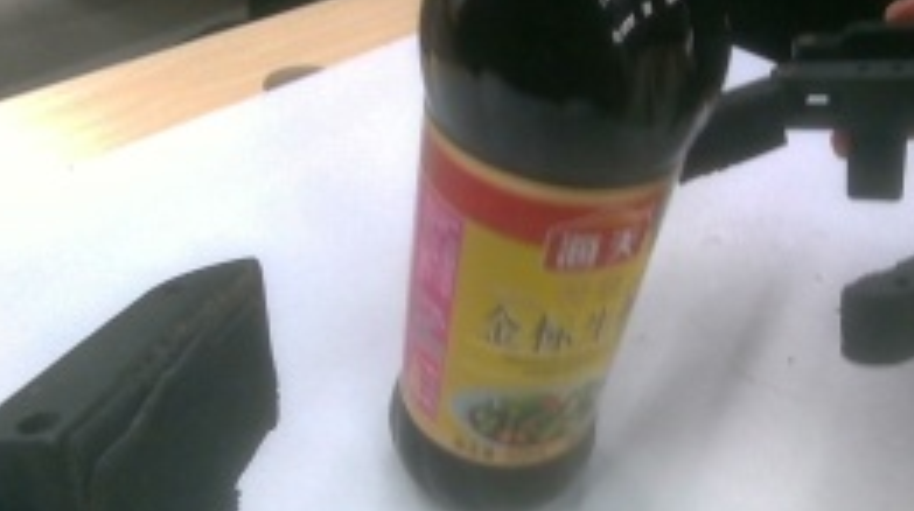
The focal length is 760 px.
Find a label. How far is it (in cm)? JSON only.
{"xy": [534, 250], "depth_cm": 16.2}
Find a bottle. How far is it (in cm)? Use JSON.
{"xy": [576, 26], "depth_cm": 13.7}
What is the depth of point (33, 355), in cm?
25.3
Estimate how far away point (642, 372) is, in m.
0.29
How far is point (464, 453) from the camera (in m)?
0.21
